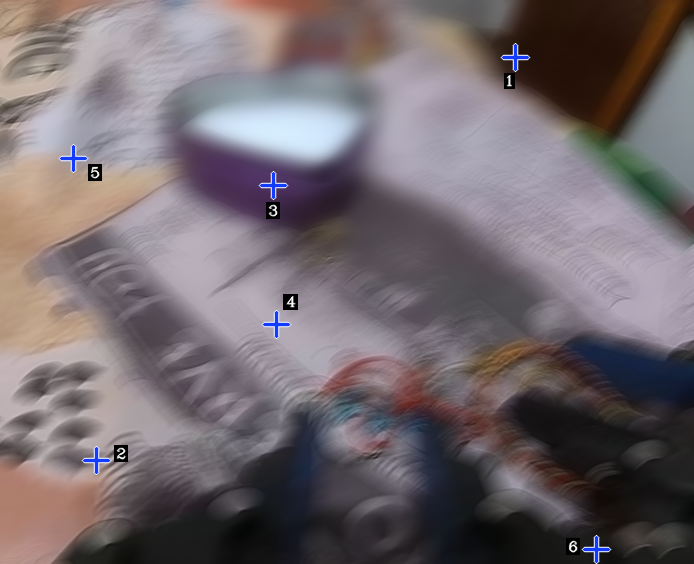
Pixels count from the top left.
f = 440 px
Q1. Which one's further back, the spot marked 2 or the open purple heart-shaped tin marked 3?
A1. open purple heart-shaped tin marked 3

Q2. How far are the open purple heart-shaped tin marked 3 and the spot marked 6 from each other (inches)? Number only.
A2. 6.0

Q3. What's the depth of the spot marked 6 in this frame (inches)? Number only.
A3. 2.3

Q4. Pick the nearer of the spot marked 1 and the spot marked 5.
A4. spot marked 5

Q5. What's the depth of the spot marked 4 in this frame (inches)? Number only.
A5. 5.7

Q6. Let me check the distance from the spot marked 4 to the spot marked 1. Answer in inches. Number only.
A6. 85.8

